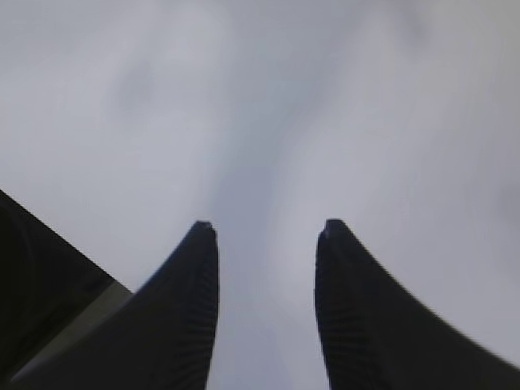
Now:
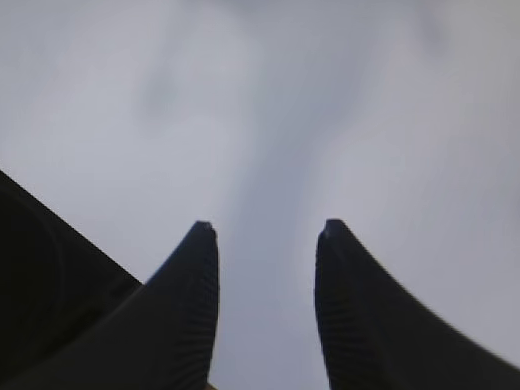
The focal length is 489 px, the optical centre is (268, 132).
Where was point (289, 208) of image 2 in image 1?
[264, 201]
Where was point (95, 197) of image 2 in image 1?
[66, 191]
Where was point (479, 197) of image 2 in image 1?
[451, 189]
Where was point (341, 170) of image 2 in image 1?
[316, 163]
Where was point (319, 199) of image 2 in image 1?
[294, 192]
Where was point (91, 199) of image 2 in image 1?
[61, 193]
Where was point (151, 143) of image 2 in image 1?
[123, 135]
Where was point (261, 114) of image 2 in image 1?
[236, 106]
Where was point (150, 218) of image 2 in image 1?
[123, 212]
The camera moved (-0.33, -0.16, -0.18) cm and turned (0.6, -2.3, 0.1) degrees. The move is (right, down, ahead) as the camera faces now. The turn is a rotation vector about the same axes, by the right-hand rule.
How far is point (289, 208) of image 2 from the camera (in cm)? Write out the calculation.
Same point in image 1: (264, 201)
Lens distortion: small
Corrected for the turn = (264, 201) rotated by (-0.6, 2.3, -0.1) degrees = (284, 206)
Shift in x = 284 - 289 = -5 px, too small to triangulate
Depth by eye ~ 32.0 cm
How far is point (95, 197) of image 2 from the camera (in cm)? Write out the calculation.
Same point in image 1: (66, 191)
Lens distortion: small
Corrected for the turn = (66, 191) rotated by (-0.6, 2.3, -0.1) degrees = (88, 196)
Shift in x = 88 - 95 = -7 px, too small to triangulate
Depth by eye ~ 32.6 cm
